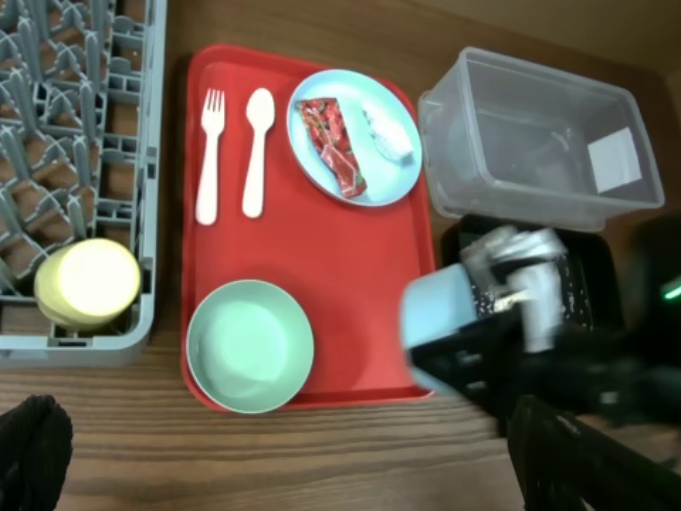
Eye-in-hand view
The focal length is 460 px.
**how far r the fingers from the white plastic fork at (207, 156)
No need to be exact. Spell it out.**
Forty-three centimetres.

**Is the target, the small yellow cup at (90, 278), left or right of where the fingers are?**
Left.

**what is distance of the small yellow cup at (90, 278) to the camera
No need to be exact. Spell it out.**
Thirty-three centimetres.

